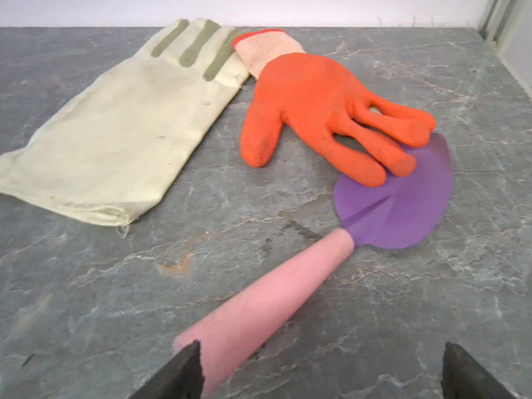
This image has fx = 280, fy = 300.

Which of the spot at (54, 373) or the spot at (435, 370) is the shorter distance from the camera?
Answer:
The spot at (435, 370).
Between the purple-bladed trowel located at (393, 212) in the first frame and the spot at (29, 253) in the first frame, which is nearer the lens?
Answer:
The purple-bladed trowel located at (393, 212) in the first frame.
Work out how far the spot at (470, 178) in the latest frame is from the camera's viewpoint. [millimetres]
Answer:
188 mm.
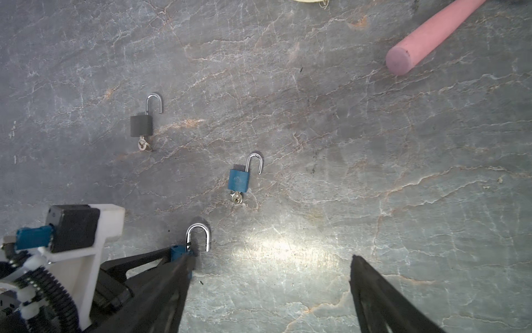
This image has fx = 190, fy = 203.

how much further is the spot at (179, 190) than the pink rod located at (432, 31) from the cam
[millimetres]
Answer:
105 mm.
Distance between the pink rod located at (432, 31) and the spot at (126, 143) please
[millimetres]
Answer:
401 mm.
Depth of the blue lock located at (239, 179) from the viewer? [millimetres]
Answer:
235 mm.
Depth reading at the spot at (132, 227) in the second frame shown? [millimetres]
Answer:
293 mm.
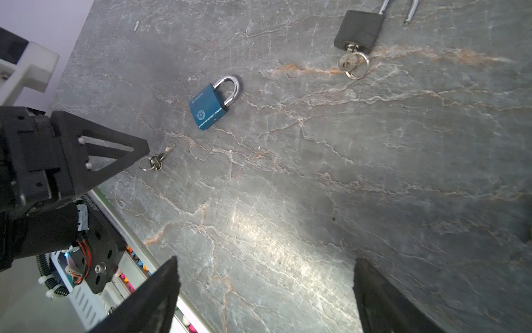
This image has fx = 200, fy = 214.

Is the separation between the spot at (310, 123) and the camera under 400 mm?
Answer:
Yes.
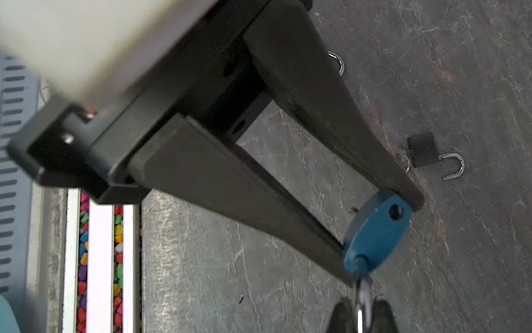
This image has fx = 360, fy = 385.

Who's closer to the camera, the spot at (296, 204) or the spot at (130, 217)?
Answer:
The spot at (296, 204).
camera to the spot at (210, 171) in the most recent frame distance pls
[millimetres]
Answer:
113 mm.
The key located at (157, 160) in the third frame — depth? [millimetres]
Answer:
257 mm.
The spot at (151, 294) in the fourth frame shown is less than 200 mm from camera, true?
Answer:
No.
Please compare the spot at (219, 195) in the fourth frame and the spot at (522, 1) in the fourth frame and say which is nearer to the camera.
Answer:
The spot at (219, 195) in the fourth frame.
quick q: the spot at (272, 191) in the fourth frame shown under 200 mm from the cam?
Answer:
Yes.
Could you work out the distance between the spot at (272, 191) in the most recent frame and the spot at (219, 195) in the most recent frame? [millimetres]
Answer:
15 mm.
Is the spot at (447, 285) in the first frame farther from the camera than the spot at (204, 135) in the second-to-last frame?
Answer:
No.
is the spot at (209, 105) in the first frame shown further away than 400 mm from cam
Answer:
No.
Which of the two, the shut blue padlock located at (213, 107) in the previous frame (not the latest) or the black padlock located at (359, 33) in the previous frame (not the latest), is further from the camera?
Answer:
The shut blue padlock.
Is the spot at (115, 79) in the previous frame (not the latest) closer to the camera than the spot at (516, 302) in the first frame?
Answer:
No.
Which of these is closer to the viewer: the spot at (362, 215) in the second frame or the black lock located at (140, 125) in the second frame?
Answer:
The spot at (362, 215) in the second frame.
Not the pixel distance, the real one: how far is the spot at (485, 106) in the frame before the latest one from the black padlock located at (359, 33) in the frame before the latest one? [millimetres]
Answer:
103 mm.
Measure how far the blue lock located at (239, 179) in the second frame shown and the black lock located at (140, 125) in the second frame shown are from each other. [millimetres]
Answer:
174 mm.
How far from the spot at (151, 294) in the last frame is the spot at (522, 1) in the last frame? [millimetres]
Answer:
533 mm.
